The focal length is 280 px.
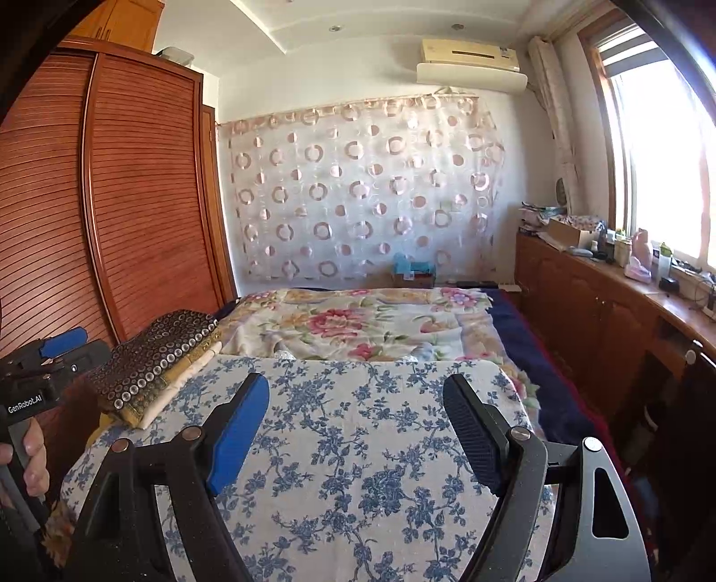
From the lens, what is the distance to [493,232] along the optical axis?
2017 millimetres

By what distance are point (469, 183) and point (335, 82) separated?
53.68 inches

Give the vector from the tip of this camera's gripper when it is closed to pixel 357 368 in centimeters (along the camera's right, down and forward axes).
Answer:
(0.0, 7.4, 36.3)

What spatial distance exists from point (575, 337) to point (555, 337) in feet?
0.719

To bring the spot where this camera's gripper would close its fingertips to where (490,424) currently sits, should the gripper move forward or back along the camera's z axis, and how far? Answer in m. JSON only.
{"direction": "back", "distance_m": 0.048}

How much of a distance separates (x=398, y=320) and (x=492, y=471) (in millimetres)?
1182

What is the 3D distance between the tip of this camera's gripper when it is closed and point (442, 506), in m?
0.227

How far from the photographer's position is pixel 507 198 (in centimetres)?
189.5

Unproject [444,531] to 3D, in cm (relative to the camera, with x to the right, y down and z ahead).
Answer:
(8.9, 22.9, 20.5)

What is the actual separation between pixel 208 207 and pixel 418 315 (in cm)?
121.8

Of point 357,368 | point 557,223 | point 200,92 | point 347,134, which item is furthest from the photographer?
point 347,134

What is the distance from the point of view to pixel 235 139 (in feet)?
6.584

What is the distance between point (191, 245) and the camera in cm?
117.7

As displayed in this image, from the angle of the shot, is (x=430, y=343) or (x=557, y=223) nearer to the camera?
(x=430, y=343)

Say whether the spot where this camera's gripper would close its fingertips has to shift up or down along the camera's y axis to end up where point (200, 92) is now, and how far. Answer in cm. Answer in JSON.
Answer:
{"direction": "up", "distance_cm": 119.5}

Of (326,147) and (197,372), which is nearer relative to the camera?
(197,372)

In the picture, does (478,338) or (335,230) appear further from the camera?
(335,230)

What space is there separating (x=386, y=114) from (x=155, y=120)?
5.417 ft

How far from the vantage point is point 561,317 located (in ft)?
4.605

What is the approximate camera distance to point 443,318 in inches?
48.21

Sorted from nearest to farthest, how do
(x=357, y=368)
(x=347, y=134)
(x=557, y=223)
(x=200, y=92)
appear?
(x=357, y=368) → (x=200, y=92) → (x=557, y=223) → (x=347, y=134)

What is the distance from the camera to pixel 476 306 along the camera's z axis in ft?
4.287

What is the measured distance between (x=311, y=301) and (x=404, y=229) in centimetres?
105.2

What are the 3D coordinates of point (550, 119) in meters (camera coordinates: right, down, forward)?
(1.459, -1.404, 1.365)

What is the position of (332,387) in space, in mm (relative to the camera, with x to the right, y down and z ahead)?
(-39, 134, 449)

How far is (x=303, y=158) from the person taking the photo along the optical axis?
201.0cm

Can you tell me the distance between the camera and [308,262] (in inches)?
92.15
